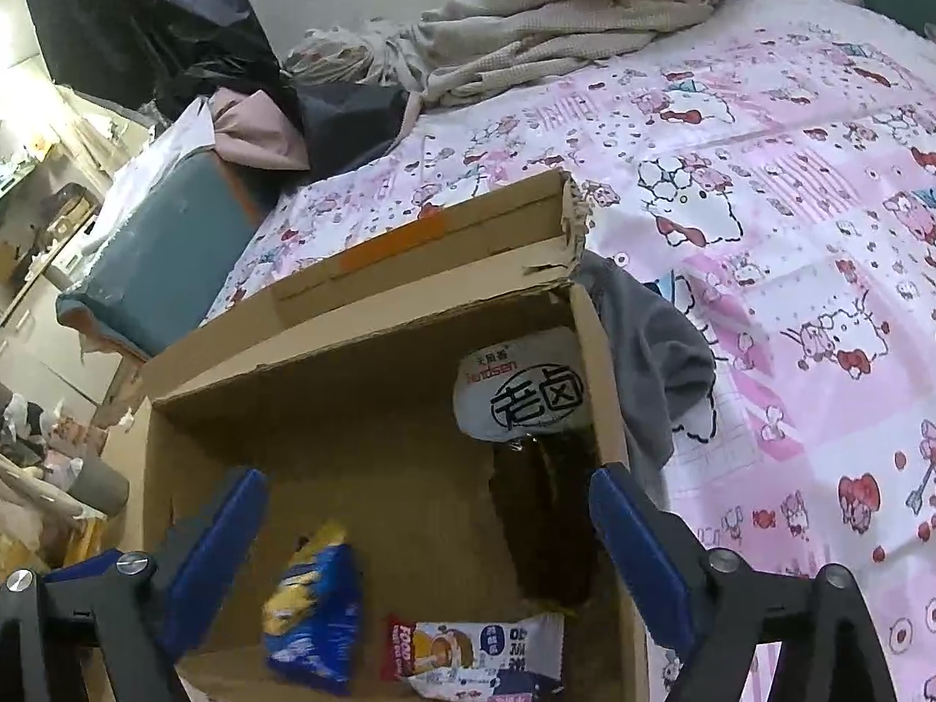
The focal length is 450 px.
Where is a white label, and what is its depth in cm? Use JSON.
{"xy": [521, 386], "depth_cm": 19.5}
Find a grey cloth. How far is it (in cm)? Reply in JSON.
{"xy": [651, 358], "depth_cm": 23.5}
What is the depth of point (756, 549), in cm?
16.8
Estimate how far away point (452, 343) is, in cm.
19.9
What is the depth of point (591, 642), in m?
0.179
